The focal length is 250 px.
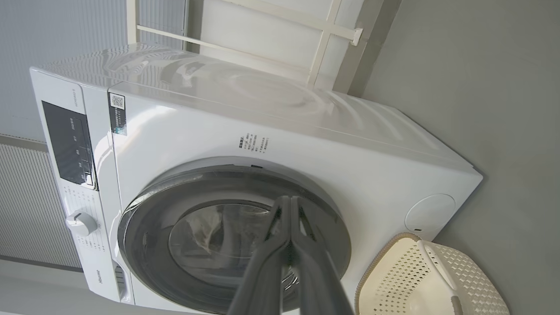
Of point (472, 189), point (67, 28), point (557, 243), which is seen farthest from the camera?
point (67, 28)

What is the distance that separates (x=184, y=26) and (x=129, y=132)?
757mm

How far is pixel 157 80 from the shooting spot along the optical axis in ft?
1.368

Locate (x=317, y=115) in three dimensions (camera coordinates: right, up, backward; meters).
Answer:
(0.073, 0.080, -0.470)

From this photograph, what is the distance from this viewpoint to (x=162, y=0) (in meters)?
0.908

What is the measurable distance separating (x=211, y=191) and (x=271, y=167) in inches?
4.09

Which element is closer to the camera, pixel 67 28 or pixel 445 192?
pixel 445 192

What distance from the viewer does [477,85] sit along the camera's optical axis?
0.515m

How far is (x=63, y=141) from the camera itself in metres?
0.390

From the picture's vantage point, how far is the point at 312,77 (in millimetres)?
1057

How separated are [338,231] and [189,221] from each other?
0.282 m

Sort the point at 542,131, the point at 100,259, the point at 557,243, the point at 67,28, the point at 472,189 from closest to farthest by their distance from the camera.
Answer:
the point at 557,243 → the point at 542,131 → the point at 472,189 → the point at 100,259 → the point at 67,28

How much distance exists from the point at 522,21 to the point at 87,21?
1299mm

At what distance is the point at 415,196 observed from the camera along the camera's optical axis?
45.0 cm

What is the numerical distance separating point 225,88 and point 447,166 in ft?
1.400

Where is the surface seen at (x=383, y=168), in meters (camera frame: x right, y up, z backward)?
(0.179, -0.020, -0.416)

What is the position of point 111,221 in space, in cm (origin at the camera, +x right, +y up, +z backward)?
(-32.5, -12.5, -46.7)

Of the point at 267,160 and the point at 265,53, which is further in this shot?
the point at 265,53

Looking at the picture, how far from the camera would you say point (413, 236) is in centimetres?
44.2

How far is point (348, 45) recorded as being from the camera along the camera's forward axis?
1056 millimetres

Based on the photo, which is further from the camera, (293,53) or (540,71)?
(293,53)

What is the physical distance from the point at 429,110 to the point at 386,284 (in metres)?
0.460

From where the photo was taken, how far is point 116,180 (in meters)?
0.420
